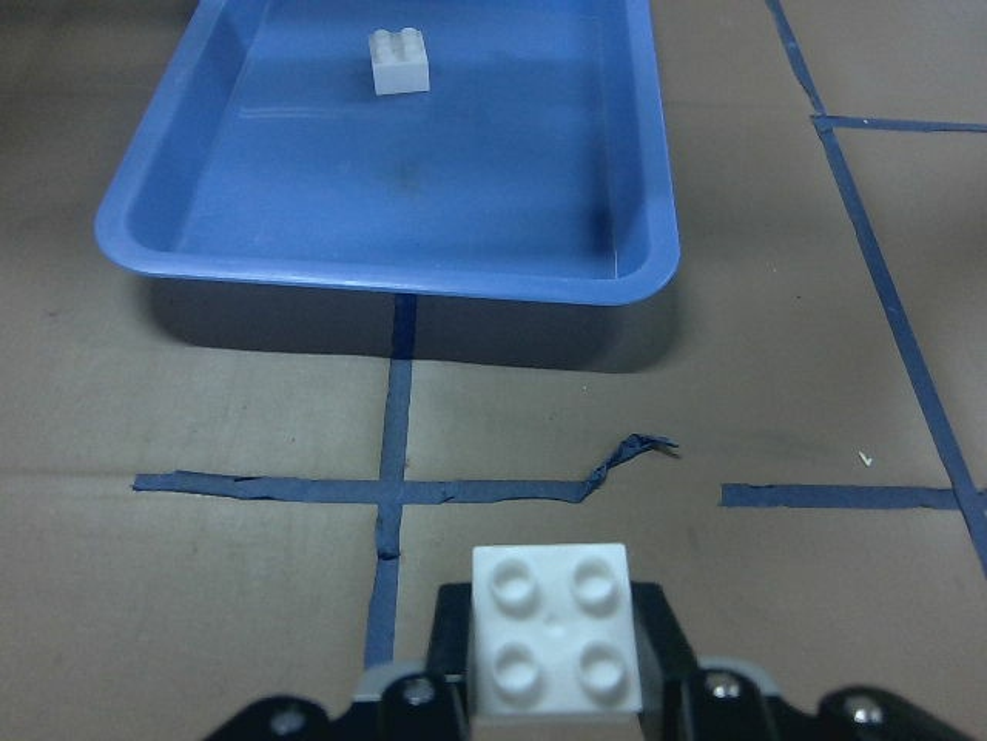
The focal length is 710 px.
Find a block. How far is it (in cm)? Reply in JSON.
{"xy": [552, 613], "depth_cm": 14.0}
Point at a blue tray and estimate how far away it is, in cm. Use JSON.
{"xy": [515, 181], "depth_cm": 39.1}
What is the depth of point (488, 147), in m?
0.406
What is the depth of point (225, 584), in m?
0.265
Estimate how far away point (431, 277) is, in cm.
30.7
